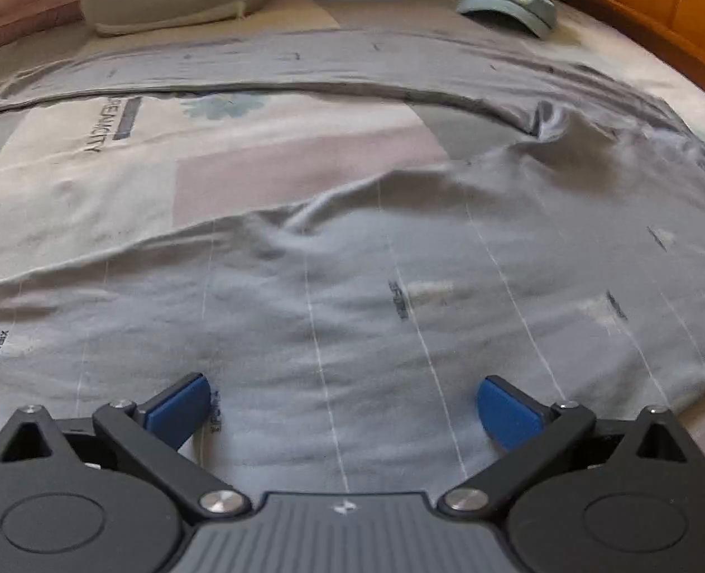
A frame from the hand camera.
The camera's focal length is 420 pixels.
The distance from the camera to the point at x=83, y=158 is 9.6 in.
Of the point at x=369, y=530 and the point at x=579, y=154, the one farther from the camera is the point at x=579, y=154.
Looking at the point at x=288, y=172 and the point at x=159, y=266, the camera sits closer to the point at x=159, y=266.
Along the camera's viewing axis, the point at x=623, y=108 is 13.6 in out.
